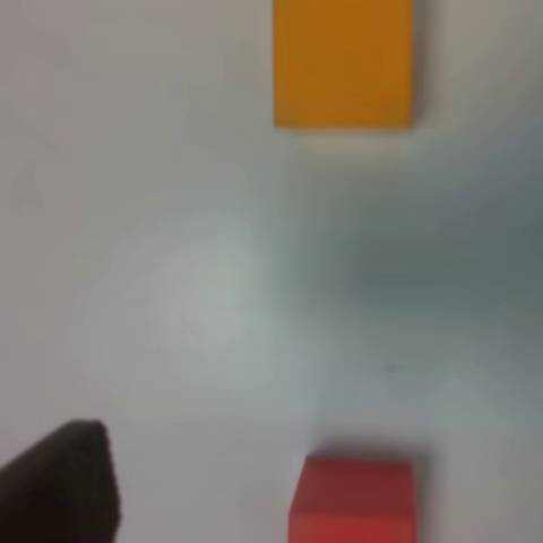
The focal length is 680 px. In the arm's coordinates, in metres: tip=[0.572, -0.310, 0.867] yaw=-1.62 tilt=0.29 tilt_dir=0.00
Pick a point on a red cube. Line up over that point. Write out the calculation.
Red cube: pixel (347, 500)
Going straight down, the gripper lands at: (377, 333)
Gap right in the picture ≈ -0.011 m
Gap up in the picture ≈ -0.050 m
Picture right, in the arm's axes = (cos(yaw), sin(yaw)) = (cos(-1.62), sin(-1.62)) = (-0.049, -0.999)
Picture up, in the arm's axes = (-sin(yaw), cos(yaw)) = (0.999, -0.049)
Move = gap right * picture right + gap up * picture up = -0.011 * (-0.049, -0.999) + (-0.050) * (0.999, -0.049) = (-0.049, 0.013) m
Target = tip + move = (0.572, -0.310) + (-0.049, 0.013) = (0.523, -0.297) m
Distance to move = sqrt((-0.049)^2 + 0.013^2) = 0.051 m
Lined up already (within 0.02 m)? 0.051 >= 0.02, so no
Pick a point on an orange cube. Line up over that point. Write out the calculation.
Orange cube: pixel (343, 51)
Going straight down, the gripper lands at: (377, 333)
Gap right in the picture ≈ -0.009 m
Gap up in the picture ≈ 0.086 m
Picture right, in the arm's axes = (cos(yaw), sin(yaw)) = (cos(-1.62), sin(-1.62)) = (-0.049, -0.999)
Picture up, in the arm's axes = (-sin(yaw), cos(yaw)) = (0.999, -0.049)
Move = gap right * picture right + gap up * picture up = -0.009 * (-0.049, -0.999) + 0.086 * (0.999, -0.049) = (0.086, 0.005) m
Target = tip + move = (0.572, -0.310) + (0.086, 0.005) = (0.658, -0.305) m
Distance to move = sqrt(0.086^2 + 0.005^2) = 0.086 m
Lined up already (within 0.02 m)? 0.086 >= 0.02, so no
